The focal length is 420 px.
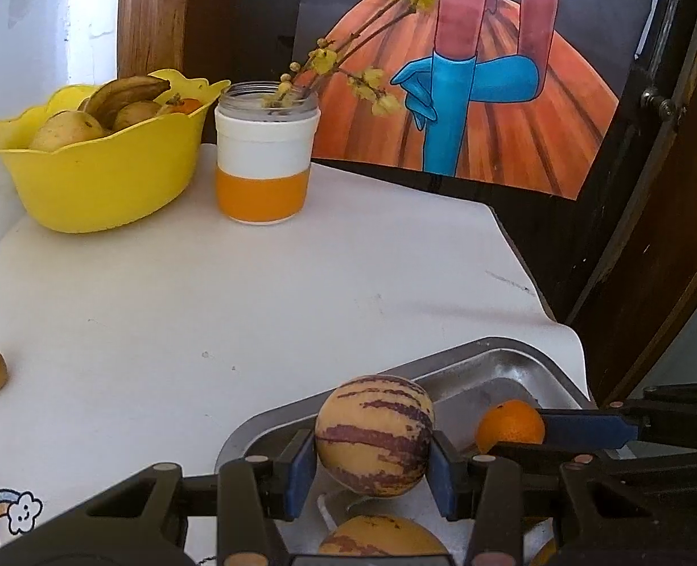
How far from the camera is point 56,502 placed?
143 mm

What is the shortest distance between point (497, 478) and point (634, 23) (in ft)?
2.796

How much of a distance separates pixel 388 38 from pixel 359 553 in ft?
2.141

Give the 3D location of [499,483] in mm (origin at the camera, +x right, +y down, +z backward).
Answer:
(34, 44, -83)

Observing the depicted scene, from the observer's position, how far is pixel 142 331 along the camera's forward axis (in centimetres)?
23.7

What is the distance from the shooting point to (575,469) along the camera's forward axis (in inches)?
3.39

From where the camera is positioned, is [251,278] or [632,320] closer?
[251,278]

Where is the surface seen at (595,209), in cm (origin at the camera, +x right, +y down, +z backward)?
(53.1, -17.7, -79.9)

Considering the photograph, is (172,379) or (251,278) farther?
(251,278)

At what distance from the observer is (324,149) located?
684 millimetres

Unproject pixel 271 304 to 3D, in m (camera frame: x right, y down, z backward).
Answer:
(-0.050, 0.013, -0.271)

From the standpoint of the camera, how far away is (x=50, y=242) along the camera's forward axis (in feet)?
0.956

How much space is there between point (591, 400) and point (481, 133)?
577 millimetres

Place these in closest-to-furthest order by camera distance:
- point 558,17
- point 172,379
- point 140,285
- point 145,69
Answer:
point 172,379 → point 140,285 → point 145,69 → point 558,17

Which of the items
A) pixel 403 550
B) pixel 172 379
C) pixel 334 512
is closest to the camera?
pixel 403 550

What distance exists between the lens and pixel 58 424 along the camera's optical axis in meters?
0.175

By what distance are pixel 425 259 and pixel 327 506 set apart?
0.727ft

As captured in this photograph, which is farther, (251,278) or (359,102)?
(359,102)

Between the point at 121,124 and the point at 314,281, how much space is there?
8.84 inches

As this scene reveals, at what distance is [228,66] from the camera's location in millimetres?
575

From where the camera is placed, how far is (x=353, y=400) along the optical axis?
0.141 m

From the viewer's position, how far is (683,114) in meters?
0.592

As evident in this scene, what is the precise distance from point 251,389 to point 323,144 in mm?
545
